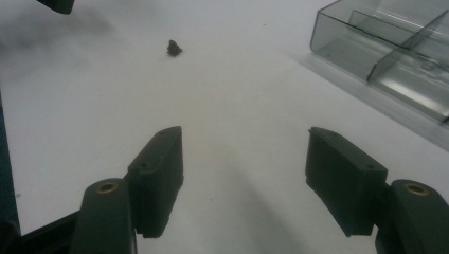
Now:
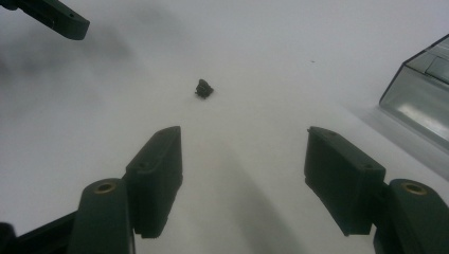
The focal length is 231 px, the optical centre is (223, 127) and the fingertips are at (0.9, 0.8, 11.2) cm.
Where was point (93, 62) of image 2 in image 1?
[79, 36]
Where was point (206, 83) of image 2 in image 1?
[175, 44]
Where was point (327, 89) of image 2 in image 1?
[273, 43]
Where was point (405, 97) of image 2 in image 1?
[333, 44]
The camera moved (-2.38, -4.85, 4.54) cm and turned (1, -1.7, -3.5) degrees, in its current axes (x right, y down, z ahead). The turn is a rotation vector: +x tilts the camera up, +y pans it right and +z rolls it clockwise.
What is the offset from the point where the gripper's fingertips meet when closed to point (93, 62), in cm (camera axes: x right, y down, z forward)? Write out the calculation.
Match in image 1: (79, 36)
Lens distortion: small
With the camera's turn undone = (79, 36) rotated by (-1, 1.7, 3.5) degrees = (95, 34)
Shift in y = 34 − 62 = -28 px
Pixels from centre = 34 − 127 = -93 px
Depth = (focal length × move down − pixels from centre × move ahead) ÷ shift = (231 × (-4.85) − (-93) × 4.54) ÷ (-28) = (-1120.35 − (-422.22)) ÷ (-28) = -698.13 ÷ (-28) = 24.9 cm
Right of the camera ≈ -14.2 cm
Down from the camera ≈ -7.1 cm
Offset = (right, down, depth) − fingertips = (-14.2, -7.1, 24.9) − (0.9, 0.8, 11.2) = (-15.1, -7.9, 13.7) cm
Is that point where the fingertips would close? no
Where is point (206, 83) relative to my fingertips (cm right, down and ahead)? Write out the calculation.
Match in image 1: (175, 44)
Lens distortion: small
With the camera's turn undone = (175, 44) rotated by (-1, 1.7, 3.5) degrees = (187, 46)
Shift in y = 46 − 83 = -37 px
Pixels from centre = 46 − 127 = -81 px
Depth = (focal length × move down − pixels from centre × move ahead) ÷ shift = (231 × (-4.85) − (-81) × 4.54) ÷ (-37) = (-1120.35 − (-367.74)) ÷ (-37) = -752.61 ÷ (-37) = 20.3 cm
Right of the camera = (x − centre x) × depth ÷ focal length = (206 − 223) × 20.3 ÷ 231 = -1.5 cm
Down from the camera = (y − centre y) × depth ÷ focal length = (83 − 127) × 20.3 ÷ 231 = -3.9 cm
Offset = (right, down, depth) − fingertips = (-1.5, -3.9, 20.3) − (0.9, 0.8, 11.2) = (-2.4, -4.7, 9.1) cm
Is that point where the fingertips would close? no
